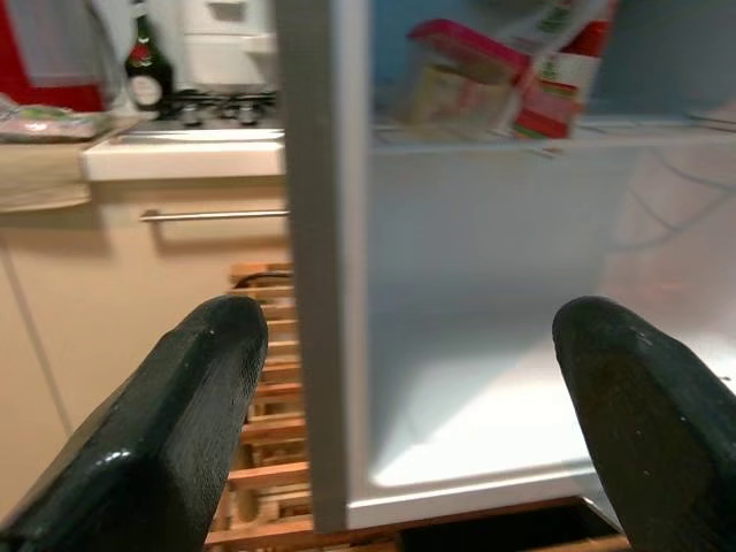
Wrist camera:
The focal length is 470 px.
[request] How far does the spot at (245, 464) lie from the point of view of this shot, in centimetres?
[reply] The distance between the lens and the spot at (245, 464) is 36.9 cm.
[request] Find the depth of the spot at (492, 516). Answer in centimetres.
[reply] The depth of the spot at (492, 516) is 31.9 cm.
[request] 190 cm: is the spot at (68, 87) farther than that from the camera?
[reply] nope
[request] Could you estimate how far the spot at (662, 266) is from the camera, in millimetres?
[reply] The spot at (662, 266) has a depth from the camera of 459 mm.
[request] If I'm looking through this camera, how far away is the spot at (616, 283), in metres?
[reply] The depth of the spot at (616, 283) is 0.476 m.
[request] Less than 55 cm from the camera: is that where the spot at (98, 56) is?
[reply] nope
